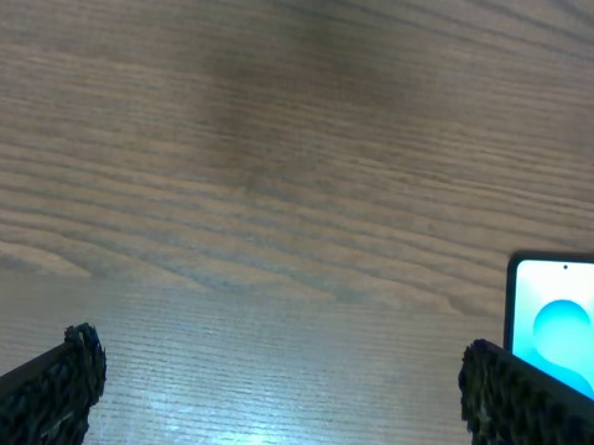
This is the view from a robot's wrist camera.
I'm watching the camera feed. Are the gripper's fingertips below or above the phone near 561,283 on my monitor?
Below

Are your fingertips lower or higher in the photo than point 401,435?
Higher

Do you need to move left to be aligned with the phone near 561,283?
Nope

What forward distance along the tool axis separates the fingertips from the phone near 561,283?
6.3 inches

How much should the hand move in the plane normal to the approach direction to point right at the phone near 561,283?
Right: 7.6 inches, down: 3.4 inches

